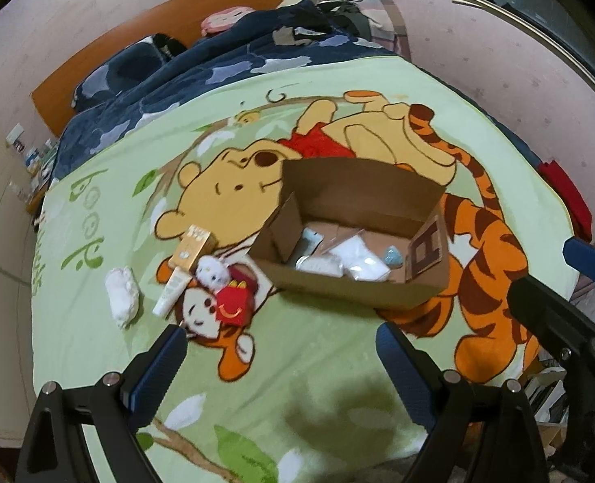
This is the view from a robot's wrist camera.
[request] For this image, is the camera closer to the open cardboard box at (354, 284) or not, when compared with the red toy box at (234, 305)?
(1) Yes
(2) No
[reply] 1
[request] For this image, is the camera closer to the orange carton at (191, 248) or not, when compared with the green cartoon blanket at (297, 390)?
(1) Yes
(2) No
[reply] 2
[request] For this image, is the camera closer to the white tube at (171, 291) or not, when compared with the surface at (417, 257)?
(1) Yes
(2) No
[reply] 2
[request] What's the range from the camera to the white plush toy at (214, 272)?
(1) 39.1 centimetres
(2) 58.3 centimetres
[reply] 1
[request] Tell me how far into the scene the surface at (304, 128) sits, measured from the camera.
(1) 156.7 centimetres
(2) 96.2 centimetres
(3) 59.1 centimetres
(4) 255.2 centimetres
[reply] 3
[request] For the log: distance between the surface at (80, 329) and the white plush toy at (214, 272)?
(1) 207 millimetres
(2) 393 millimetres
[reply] 2
